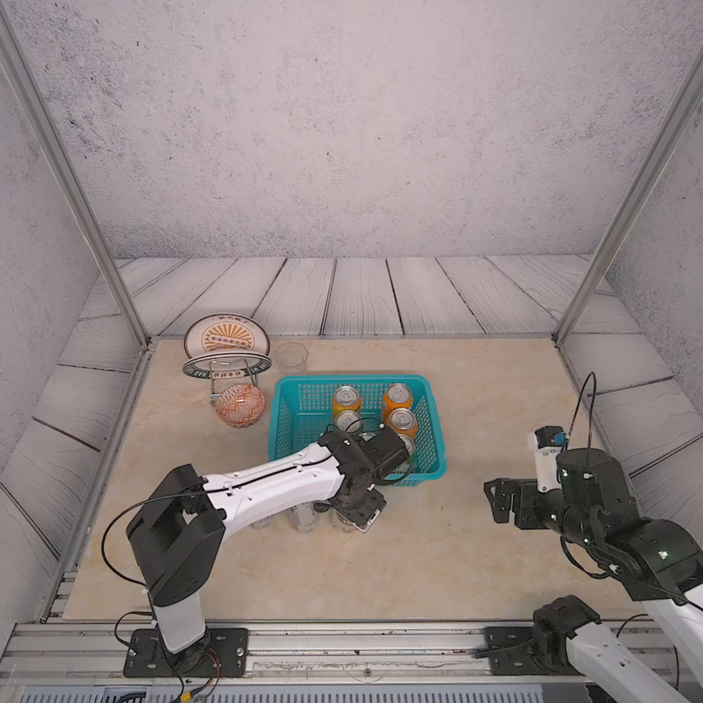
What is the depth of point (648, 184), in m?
0.91
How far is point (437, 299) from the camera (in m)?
1.17
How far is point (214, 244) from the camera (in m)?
1.05
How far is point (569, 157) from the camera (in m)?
0.90
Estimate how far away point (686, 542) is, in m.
0.47
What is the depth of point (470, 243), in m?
1.05
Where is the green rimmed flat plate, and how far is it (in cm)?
(219, 365), 100.9 cm
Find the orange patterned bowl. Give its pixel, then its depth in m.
(240, 406), 1.075 m
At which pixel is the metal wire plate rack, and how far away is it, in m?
(210, 369), 1.021 m
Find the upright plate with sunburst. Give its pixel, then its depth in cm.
(217, 332), 103.1 cm
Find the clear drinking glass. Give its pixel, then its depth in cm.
(292, 357), 113.5 cm
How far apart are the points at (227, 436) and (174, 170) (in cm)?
58.4
